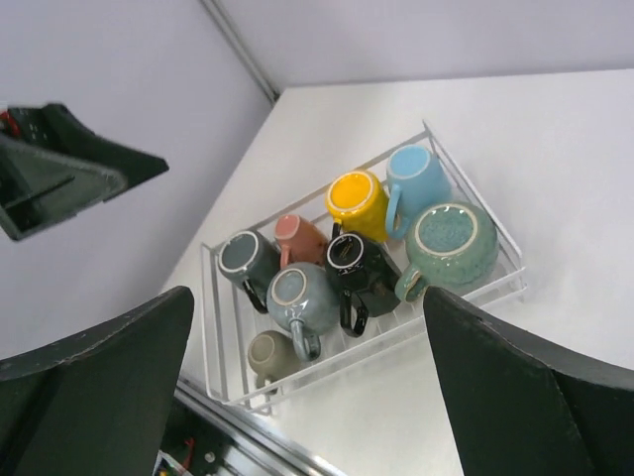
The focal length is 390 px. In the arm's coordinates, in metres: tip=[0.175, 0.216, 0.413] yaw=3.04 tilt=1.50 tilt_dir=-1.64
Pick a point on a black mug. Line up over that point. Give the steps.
Black mug: pixel (362, 272)
Where the gripper would land: (459, 443)
Gap right in the image ~ -0.057 m
Gap up in the image ~ 0.165 m
Image right, in the arm's axes = (cos(yaw), sin(yaw)) = (cos(3.04), sin(3.04)) = (-0.995, 0.101)
Image up, in the arm's axes = (-sin(yaw), cos(yaw)) = (-0.101, -0.995)
Move = gap right * image right + gap up * image up = -0.057 * (-0.995, 0.101) + 0.165 * (-0.101, -0.995) = (0.040, -0.170) m
Goal = tip + move = (0.175, 0.216) + (0.040, -0.170) = (0.215, 0.046) m
Length of the move = sqrt(0.040**2 + (-0.170)**2) = 0.175 m
Already lined up (within 0.02 m)? 0.175 >= 0.02, so no
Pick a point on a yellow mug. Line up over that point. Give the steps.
Yellow mug: pixel (358, 198)
Where the gripper would land: (459, 443)
Gap right in the image ~ -0.056 m
Gap up in the image ~ 0.287 m
Image right, in the arm's axes = (cos(yaw), sin(yaw)) = (cos(3.04), sin(3.04)) = (-0.995, 0.101)
Image up, in the arm's axes = (-sin(yaw), cos(yaw)) = (-0.101, -0.995)
Move = gap right * image right + gap up * image up = -0.056 * (-0.995, 0.101) + 0.287 * (-0.101, -0.995) = (0.027, -0.291) m
Goal = tip + move = (0.175, 0.216) + (0.027, -0.291) = (0.202, -0.075) m
Length of the move = sqrt(0.027**2 + (-0.291)**2) = 0.292 m
Already lined up (within 0.02 m)? 0.292 >= 0.02, so no
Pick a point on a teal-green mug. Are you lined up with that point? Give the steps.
Teal-green mug: pixel (452, 247)
Where the gripper would land: (459, 443)
Gap right in the image ~ 0.047 m
Gap up in the image ~ 0.179 m
Image right, in the arm's axes = (cos(yaw), sin(yaw)) = (cos(3.04), sin(3.04)) = (-0.995, 0.101)
Image up, in the arm's axes = (-sin(yaw), cos(yaw)) = (-0.101, -0.995)
Move = gap right * image right + gap up * image up = 0.047 * (-0.995, 0.101) + 0.179 * (-0.101, -0.995) = (-0.065, -0.173) m
Goal = tip + move = (0.175, 0.216) + (-0.065, -0.173) = (0.110, 0.043) m
Length of the move = sqrt((-0.065)**2 + (-0.173)**2) = 0.185 m
Lined up (within 0.02 m)? 0.185 >= 0.02, so no
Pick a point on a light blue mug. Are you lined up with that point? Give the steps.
Light blue mug: pixel (419, 185)
Where the gripper would land: (459, 443)
Gap right in the image ~ 0.026 m (measured parallel to the ground, though from here the point appears left of the landing spot)
Gap up in the image ~ 0.278 m
Image right, in the arm's axes = (cos(yaw), sin(yaw)) = (cos(3.04), sin(3.04)) = (-0.995, 0.101)
Image up, in the arm's axes = (-sin(yaw), cos(yaw)) = (-0.101, -0.995)
Move = gap right * image right + gap up * image up = 0.026 * (-0.995, 0.101) + 0.278 * (-0.101, -0.995) = (-0.054, -0.274) m
Goal = tip + move = (0.175, 0.216) + (-0.054, -0.274) = (0.121, -0.058) m
Length of the move = sqrt((-0.054)**2 + (-0.274)**2) = 0.279 m
Lined up (within 0.02 m)? 0.279 >= 0.02, so no
